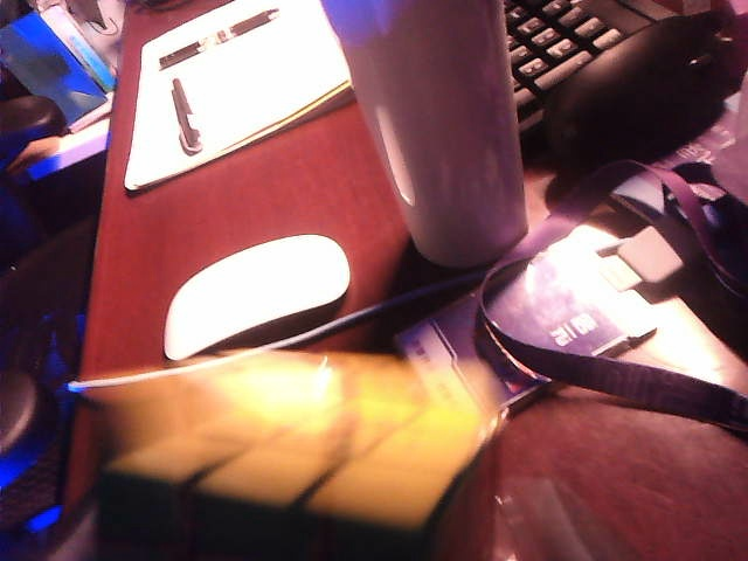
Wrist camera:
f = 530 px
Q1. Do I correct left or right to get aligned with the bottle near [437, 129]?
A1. Right.

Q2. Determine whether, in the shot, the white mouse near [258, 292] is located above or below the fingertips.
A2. Above.

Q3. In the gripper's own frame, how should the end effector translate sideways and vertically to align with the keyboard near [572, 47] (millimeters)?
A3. 116 mm to the right and 33 mm up.

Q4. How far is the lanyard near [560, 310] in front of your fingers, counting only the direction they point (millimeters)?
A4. Approximately 139 mm.

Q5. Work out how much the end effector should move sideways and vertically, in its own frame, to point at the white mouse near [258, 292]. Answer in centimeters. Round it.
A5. 6 cm to the left and 8 cm down.

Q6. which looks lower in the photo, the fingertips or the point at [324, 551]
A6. The point at [324, 551].

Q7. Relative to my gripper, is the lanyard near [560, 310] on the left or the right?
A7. Right.

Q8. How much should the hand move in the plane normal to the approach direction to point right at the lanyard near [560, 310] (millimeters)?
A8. 88 mm to the right and 57 mm down.

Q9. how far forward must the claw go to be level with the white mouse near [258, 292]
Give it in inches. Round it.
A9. Approximately 7 in.

